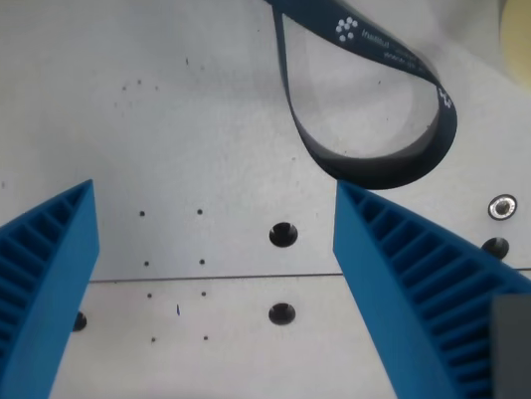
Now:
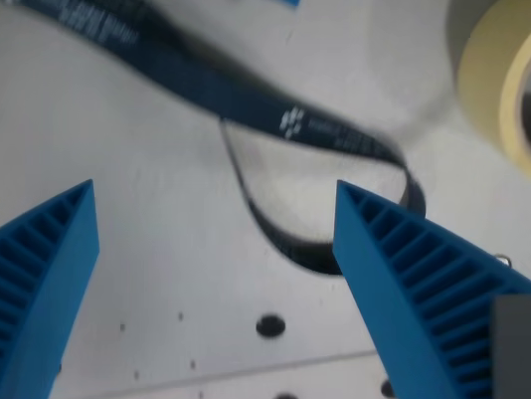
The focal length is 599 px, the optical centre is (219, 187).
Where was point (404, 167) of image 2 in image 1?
[440, 88]
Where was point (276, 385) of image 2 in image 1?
[277, 294]
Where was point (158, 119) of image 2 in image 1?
[217, 8]
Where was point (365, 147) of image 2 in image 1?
[409, 65]
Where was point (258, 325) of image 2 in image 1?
[270, 233]
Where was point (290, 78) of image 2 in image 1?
out of view
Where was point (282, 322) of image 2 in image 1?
[295, 233]
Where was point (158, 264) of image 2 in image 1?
[189, 156]
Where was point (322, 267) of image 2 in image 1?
[345, 179]
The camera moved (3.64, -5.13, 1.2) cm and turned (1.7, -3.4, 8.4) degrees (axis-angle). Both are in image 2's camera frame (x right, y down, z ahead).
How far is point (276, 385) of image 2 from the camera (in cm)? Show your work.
In image 1: (277, 294)
Lens distortion: small
Without the rotation = (277, 294) rotated by (-1.7, 3.4, -8.4) degrees = (330, 301)
Disparity in y = 301 − 385 = -84 px
Pixels from centre = 301 − 187 = 114 px
Depth = (focal length × move down − pixels from centre × move ahead) ÷ disparity = (599 × (-5.13) − 114 × 1.2) ÷ (-84) = (-3072.87 − 136.8) ÷ (-84) = -3209.67 ÷ (-84) = 38.2 cm
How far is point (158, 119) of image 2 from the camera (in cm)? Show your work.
In image 1: (217, 8)
Lens distortion: small
Without the rotation = (217, 8) rotated by (-1.7, 3.4, -8.4) degrees = (228, 27)
Disparity in y = 27 − 119 = -92 px
Pixels from centre = 27 − 187 = -160 px
Depth = (focal length × move down − pixels from centre × move ahead) ÷ disparity = (599 × (-5.13) − (-160) × 1.2) ÷ (-92) = (-3072.87 − (-192)) ÷ (-92) = -2880.87 ÷ (-92) = 31.3 cm
